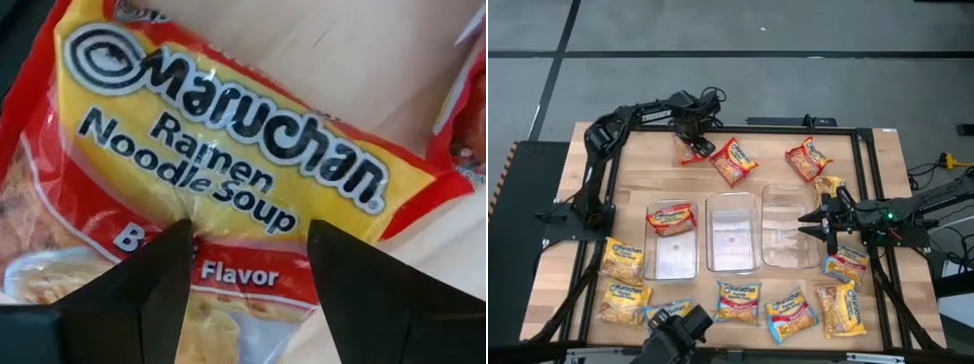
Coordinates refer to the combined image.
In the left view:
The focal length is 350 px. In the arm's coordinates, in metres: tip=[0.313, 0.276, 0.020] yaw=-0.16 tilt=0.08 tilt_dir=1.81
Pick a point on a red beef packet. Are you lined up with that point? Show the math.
Red beef packet: at (192, 179)
Going straight down, the gripper lands at: (249, 232)
Offset right in the image ≈ -0.016 m
Offset up in the image ≈ 0.019 m
Image right, in the arm's axes = (cos(yaw), sin(yaw)) = (cos(-0.16), sin(-0.16)) = (0.987, -0.159)
Image up, in the arm's axes = (-sin(yaw), cos(yaw)) = (0.159, 0.987)
Move = offset right · image right + offset up · image up = -0.016 · (0.987, -0.159) + 0.019 · (0.159, 0.987) = (-0.013, 0.021) m
New position = tip + move = (0.313, 0.276) + (-0.013, 0.021) = (0.300, 0.297) m
Distance to move = √((-0.013)² + 0.021²) = 0.025 m
Lined up (within 0.02 m)? 0.025 ≥ 0.02, so no
